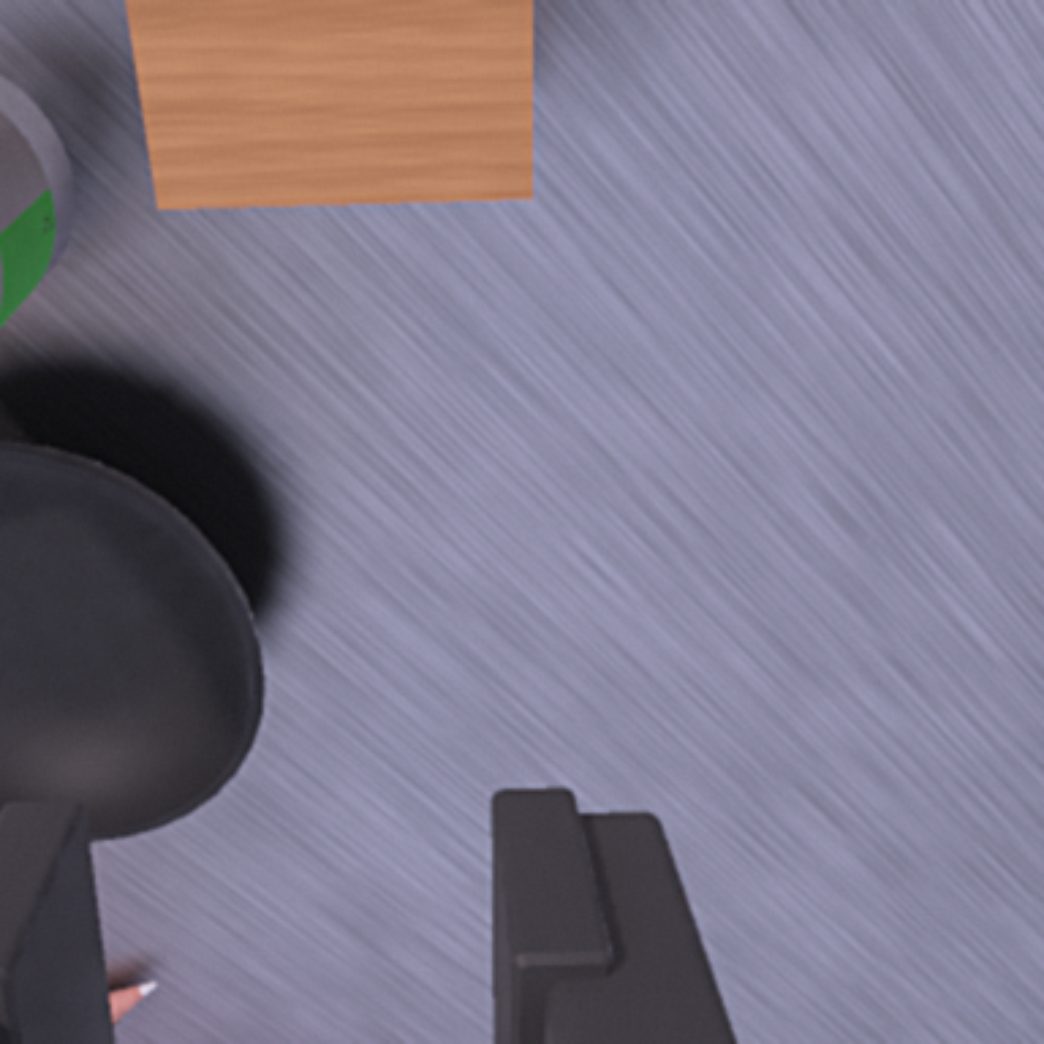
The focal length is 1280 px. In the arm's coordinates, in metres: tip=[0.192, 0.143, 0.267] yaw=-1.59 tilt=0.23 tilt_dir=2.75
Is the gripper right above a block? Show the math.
Block: pixel (335, 101)
Spot straight below the gripper: (442, 166)
Offset right in the picture: about -0.013 m
Offset up in the picture: about 0.030 m
Picture right, in the arm's axes = (cos(yaw), sin(yaw)) = (cos(-1.59), sin(-1.59)) = (-0.019, -1.000)
Picture up, in the arm's axes = (-sin(yaw), cos(yaw)) = (1.000, -0.019)
Move = offset right * picture right + offset up * picture up = -0.013 * (-0.019, -1.000) + 0.030 * (1.000, -0.019) = (0.030, 0.012) m
Target = tip + move = (0.192, 0.143) + (0.030, 0.012) = (0.222, 0.155) m
Length of the move = sqrt(0.030^2 + 0.012^2) = 0.032 m
Lined up (within 0.02 m)? 0.032 >= 0.02, so no
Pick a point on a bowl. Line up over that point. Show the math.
Bowl: pixel (25, 640)
Spot straight below the gripper: (442, 166)
Offset right in the picture: about -0.115 m
Offset up in the picture: about -0.127 m
Picture right, in the arm's axes = (cos(yaw), sin(yaw)) = (cos(-1.59), sin(-1.59)) = (-0.019, -1.000)
Picture up, in the arm's axes = (-sin(yaw), cos(yaw)) = (1.000, -0.019)
Move = offset right * picture right + offset up * picture up = -0.115 * (-0.019, -1.000) + (-0.127) * (1.000, -0.019) = (-0.125, 0.117) m
Target = tip + move = (0.192, 0.143) + (-0.125, 0.117) = (0.067, 0.260) m
Length of the move = sqrt((-0.125)^2 + 0.117^2) = 0.171 m
Lined up already (within 0.02 m)? 0.171 >= 0.02, so no
